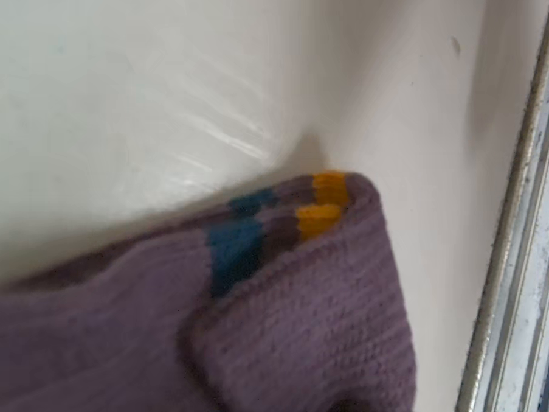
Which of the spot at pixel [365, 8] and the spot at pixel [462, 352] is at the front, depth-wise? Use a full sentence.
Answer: In this photo, of the spot at pixel [365, 8] and the spot at pixel [462, 352], the one closer to the camera is the spot at pixel [365, 8].
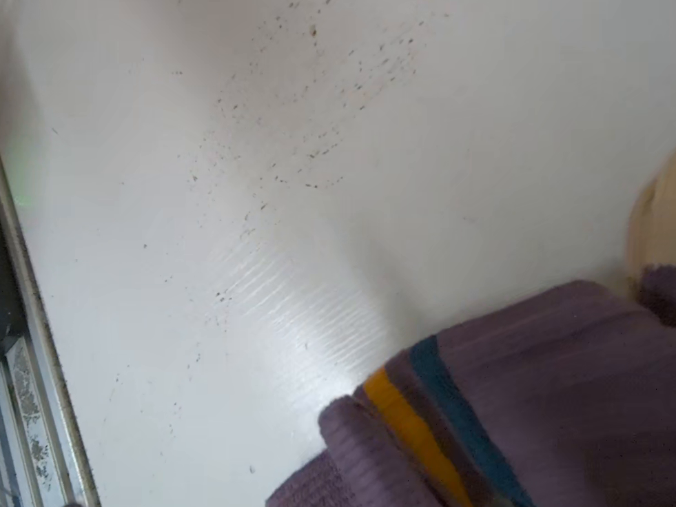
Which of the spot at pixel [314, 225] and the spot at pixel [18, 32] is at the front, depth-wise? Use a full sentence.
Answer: In this photo, of the spot at pixel [314, 225] and the spot at pixel [18, 32], the one closer to the camera is the spot at pixel [314, 225].
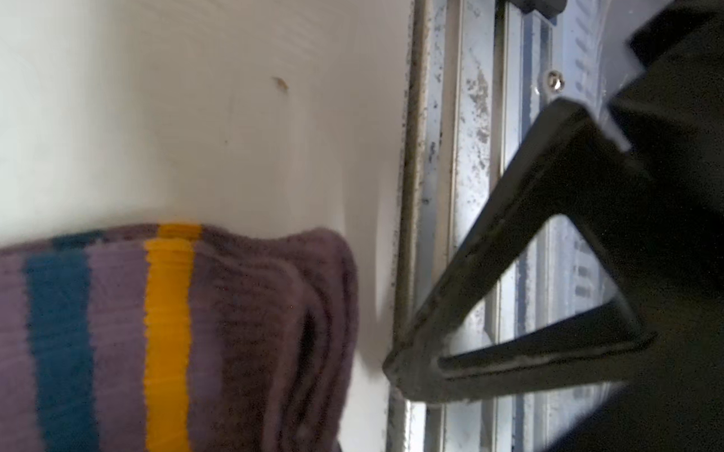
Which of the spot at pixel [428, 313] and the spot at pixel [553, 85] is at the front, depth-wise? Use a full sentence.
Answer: In this photo, of the spot at pixel [428, 313] and the spot at pixel [553, 85], the one closer to the camera is the spot at pixel [428, 313].
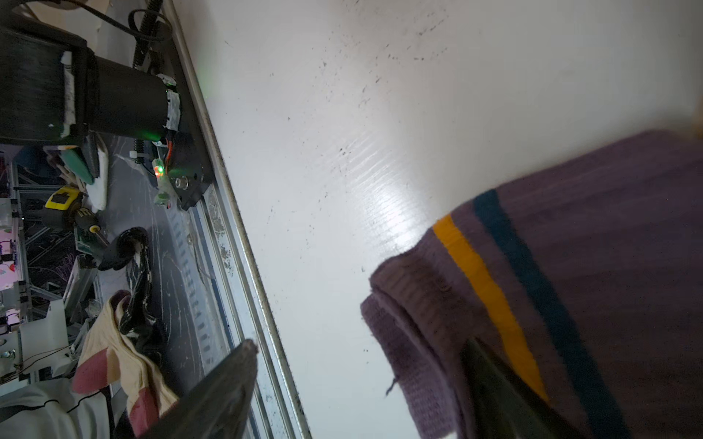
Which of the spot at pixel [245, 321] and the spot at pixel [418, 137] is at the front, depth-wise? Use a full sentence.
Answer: In this photo, of the spot at pixel [245, 321] and the spot at pixel [418, 137], the one closer to the camera is the spot at pixel [418, 137].
